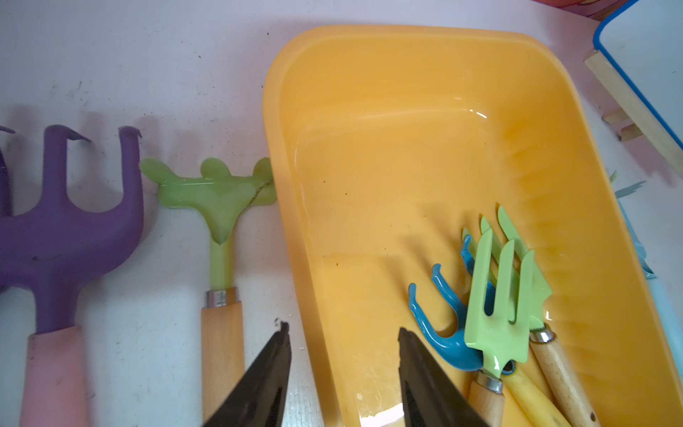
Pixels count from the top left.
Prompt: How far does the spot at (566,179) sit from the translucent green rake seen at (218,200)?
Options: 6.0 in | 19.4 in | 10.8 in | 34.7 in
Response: 10.8 in

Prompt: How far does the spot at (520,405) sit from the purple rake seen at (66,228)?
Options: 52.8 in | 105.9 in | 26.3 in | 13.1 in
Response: 13.1 in

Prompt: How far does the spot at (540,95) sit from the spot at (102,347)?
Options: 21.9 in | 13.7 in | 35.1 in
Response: 13.7 in

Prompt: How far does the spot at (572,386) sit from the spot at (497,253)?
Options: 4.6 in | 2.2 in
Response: 4.6 in

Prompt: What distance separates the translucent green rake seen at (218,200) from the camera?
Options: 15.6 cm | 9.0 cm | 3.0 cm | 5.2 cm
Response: 15.6 cm

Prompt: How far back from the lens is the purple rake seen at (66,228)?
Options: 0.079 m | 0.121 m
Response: 0.121 m

